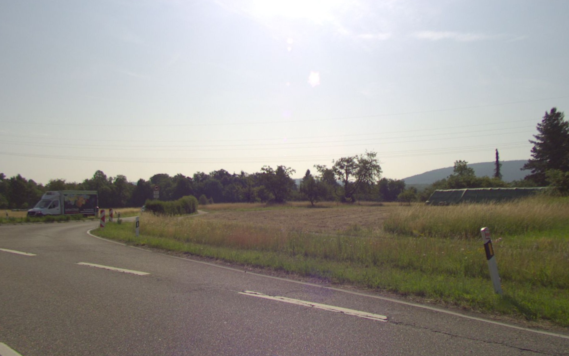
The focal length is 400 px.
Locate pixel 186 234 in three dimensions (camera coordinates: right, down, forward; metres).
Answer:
(-4.11, 2.30, 16.66)

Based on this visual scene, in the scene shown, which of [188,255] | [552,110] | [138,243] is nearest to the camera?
[188,255]

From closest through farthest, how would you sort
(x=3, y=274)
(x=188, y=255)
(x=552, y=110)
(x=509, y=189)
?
(x=3, y=274) → (x=188, y=255) → (x=509, y=189) → (x=552, y=110)

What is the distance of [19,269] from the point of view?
29.1 ft

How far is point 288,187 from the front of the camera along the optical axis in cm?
7345

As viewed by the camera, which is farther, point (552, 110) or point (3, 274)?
point (552, 110)

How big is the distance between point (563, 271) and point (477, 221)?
8.67 m

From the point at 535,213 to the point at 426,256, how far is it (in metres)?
12.3

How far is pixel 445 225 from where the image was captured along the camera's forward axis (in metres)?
16.5

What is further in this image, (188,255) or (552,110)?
(552,110)

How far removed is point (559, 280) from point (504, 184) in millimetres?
80615

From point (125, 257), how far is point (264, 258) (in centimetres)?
406

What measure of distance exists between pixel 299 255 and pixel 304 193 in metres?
55.9

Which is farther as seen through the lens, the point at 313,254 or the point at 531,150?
the point at 531,150

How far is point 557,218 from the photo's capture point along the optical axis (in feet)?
65.1

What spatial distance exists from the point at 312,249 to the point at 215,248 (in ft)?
12.8

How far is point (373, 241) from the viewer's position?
1177 cm

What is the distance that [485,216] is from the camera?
16.0 metres

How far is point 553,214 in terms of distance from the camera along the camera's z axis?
19.6 meters

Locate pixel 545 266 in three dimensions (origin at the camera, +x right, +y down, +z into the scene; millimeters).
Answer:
(5041, 1669, 7776)

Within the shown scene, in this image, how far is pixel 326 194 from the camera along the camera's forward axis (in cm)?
6447

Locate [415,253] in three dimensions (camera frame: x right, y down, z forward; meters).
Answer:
(3.13, 1.75, 9.57)

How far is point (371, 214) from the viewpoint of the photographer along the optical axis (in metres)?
35.3
